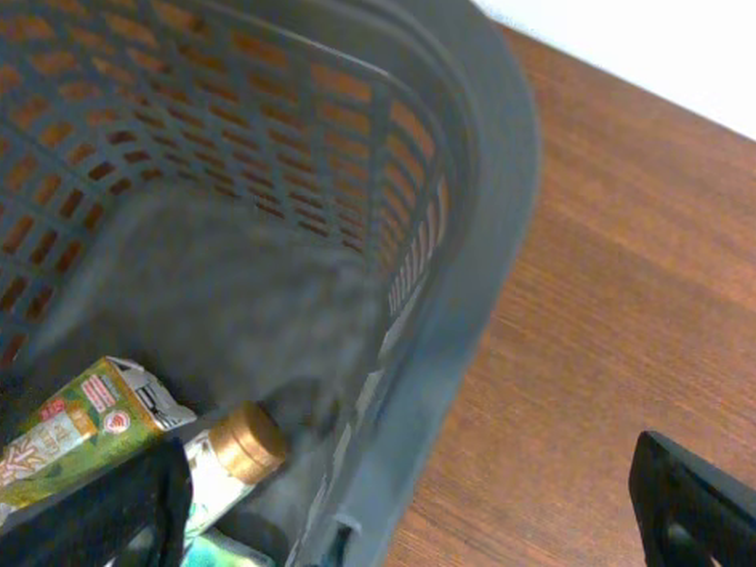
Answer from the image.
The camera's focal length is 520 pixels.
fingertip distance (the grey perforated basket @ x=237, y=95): 21 centimeters
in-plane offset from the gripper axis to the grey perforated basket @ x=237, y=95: 8 centimeters left, 4 centimeters up
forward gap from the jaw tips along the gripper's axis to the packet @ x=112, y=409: 19 centimeters
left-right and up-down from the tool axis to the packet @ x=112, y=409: 19 centimeters left, 14 centimeters down
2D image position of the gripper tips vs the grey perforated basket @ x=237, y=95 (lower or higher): lower
